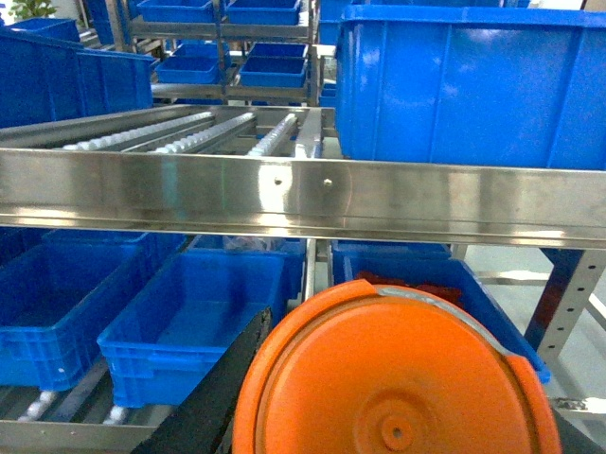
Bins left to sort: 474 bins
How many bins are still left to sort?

There are 474 bins left to sort.

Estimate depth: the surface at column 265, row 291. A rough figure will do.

112 cm

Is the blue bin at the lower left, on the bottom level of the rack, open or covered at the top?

Open at the top.

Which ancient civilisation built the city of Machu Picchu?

Machu Picchu was built by the Inca.

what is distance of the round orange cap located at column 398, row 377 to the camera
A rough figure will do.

6 cm

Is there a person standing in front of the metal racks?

No, nobody is visible.

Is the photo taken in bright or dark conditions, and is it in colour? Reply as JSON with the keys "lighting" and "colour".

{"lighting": "bright", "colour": true}

